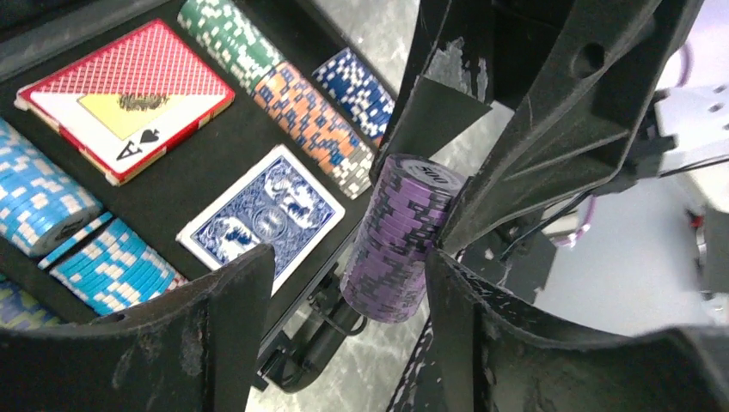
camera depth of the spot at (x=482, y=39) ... 15 centimetres
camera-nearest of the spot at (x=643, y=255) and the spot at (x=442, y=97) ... The spot at (x=442, y=97)
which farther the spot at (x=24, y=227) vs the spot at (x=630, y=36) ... The spot at (x=24, y=227)
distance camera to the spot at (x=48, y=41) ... 21 centimetres
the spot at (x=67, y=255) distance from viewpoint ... 19 centimetres
